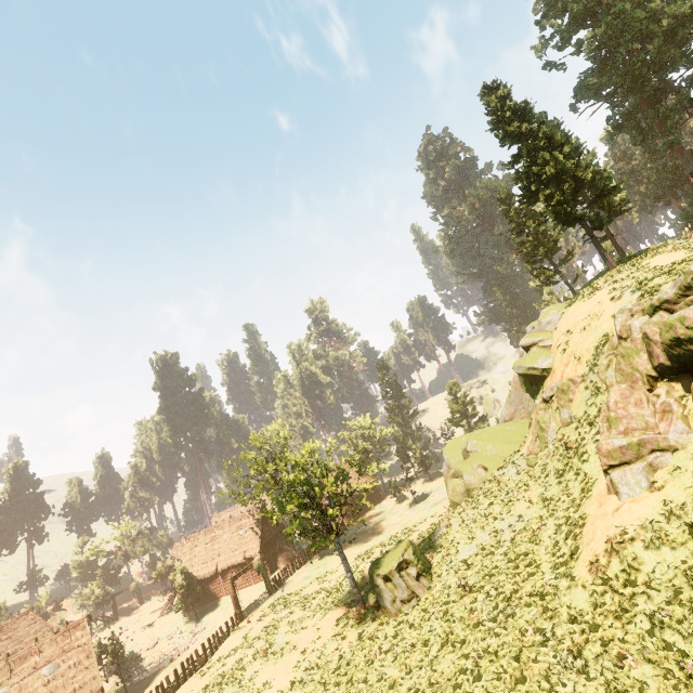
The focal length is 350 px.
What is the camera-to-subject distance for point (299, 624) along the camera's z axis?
24938 millimetres

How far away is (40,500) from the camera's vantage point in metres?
79.7

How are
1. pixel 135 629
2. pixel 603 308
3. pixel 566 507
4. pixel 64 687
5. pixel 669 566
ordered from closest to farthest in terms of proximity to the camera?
pixel 669 566, pixel 566 507, pixel 603 308, pixel 64 687, pixel 135 629

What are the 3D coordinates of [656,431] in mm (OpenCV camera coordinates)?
(11422, 3130, 12758)

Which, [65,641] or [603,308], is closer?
[603,308]

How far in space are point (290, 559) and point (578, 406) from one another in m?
38.9

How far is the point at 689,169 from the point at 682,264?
31057mm

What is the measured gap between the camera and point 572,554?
12.7 metres

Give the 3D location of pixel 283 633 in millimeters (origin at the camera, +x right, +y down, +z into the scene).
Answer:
(-4510, 20470, 24672)

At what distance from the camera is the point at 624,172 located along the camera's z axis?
206ft

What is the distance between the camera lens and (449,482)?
31312 millimetres

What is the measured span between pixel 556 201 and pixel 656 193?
4410cm

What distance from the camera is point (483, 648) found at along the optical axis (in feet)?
39.3

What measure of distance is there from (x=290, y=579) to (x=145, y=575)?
6075cm

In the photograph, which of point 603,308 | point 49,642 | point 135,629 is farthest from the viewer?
point 135,629

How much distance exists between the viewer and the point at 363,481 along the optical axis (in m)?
56.7

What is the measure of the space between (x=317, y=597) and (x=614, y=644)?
80.9 ft

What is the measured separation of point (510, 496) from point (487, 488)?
362cm

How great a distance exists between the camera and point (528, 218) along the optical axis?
130ft

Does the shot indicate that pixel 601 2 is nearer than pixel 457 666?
No

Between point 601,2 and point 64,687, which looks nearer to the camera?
point 64,687

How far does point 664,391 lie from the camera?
13258 millimetres

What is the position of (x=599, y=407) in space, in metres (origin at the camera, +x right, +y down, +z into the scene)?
(11.91, 2.88, 16.33)
